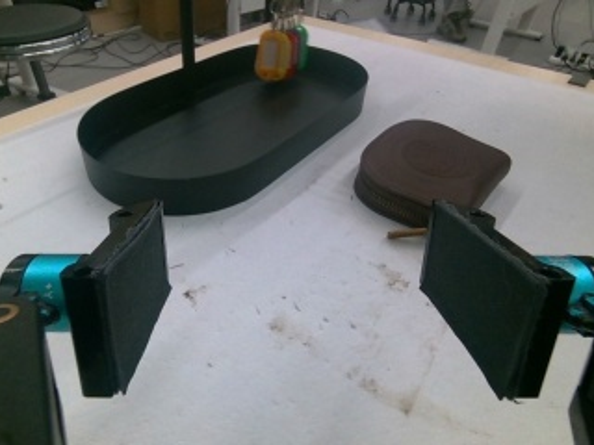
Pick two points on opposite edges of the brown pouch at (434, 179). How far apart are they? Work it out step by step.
Real size ≈ 8.3 cm
Opposite edges: (366, 148), (483, 201)
Size in the image = √((483 − 366)² + (201 − 148)²) = 128 px
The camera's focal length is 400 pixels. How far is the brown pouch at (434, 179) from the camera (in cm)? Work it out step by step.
Distance from the camera = focal length × real size ÷ size in the image = 400 × 8.3 ÷ 128 = 25.9 cm
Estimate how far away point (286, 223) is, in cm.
26.4
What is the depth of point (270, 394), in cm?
17.4
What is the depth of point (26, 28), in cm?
90.8
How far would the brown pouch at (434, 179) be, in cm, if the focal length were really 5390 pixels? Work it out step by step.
Distance from the camera = focal length × real size ÷ size in the image = 5390 × 8.3 ÷ 128 = 349.5 cm
